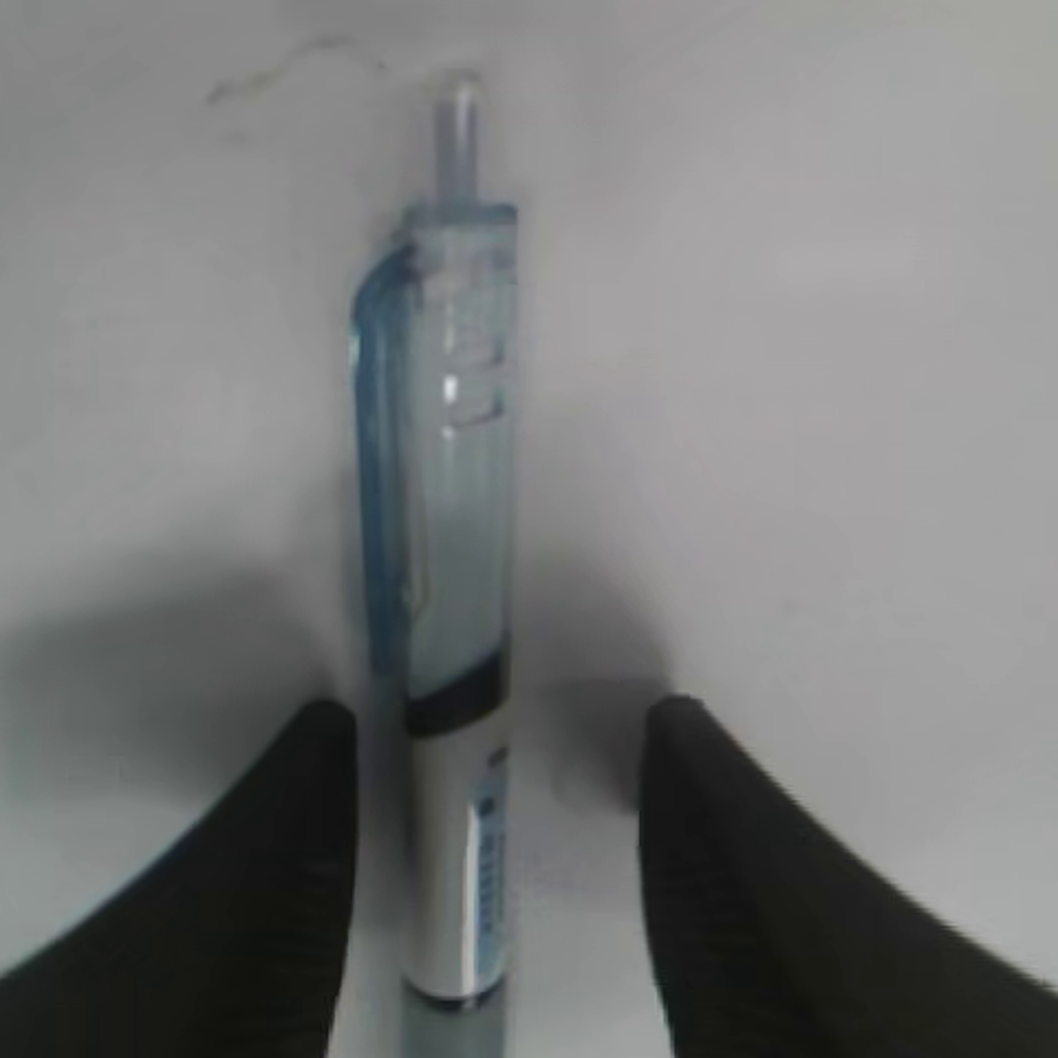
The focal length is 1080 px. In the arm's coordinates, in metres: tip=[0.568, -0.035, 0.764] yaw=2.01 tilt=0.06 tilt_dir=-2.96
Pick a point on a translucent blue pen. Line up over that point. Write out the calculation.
Translucent blue pen: pixel (430, 342)
Spot straight below the gripper: (499, 778)
Gap right in the picture ≈ -0.007 m
Gap up in the picture ≈ 0.050 m
Picture right, in the arm's axes = (cos(yaw), sin(yaw)) = (cos(2.01), sin(2.01)) = (-0.425, 0.905)
Picture up, in the arm's axes = (-sin(yaw), cos(yaw)) = (-0.905, -0.425)
Move = gap right × picture right + gap up × picture up = -0.007 × (-0.425, 0.905) + 0.050 × (-0.905, -0.425) = (-0.042, -0.028) m
Target = tip + move = (0.568, -0.035) + (-0.042, -0.028) = (0.526, -0.063) m
Length of the move = √((-0.042)² + (-0.028)²) = 0.050 m
Lined up before moving (within 0.02 m)? 0.050 ≥ 0.02, so no
